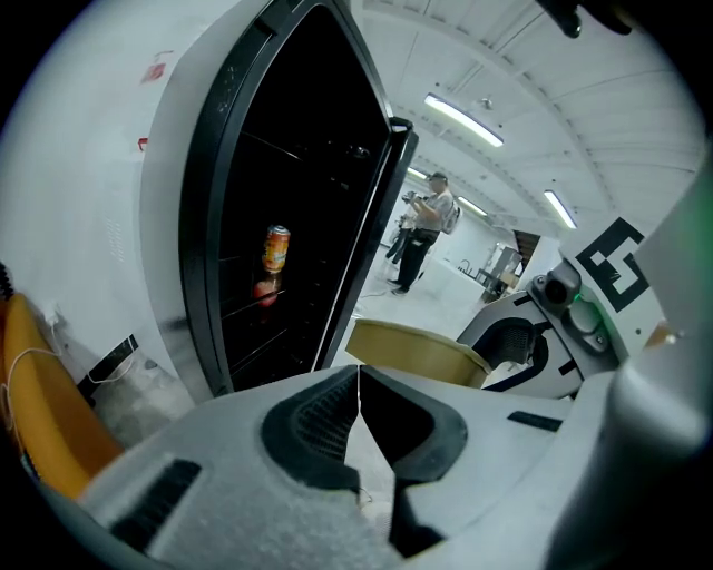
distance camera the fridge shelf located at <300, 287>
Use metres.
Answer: 0.484m.
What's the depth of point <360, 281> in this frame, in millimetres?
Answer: 453mm.
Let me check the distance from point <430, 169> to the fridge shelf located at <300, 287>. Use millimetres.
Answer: 4990mm.
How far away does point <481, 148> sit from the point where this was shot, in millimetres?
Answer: 2153mm.
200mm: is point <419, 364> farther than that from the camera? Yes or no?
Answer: No.
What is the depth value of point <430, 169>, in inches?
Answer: 148.1in.
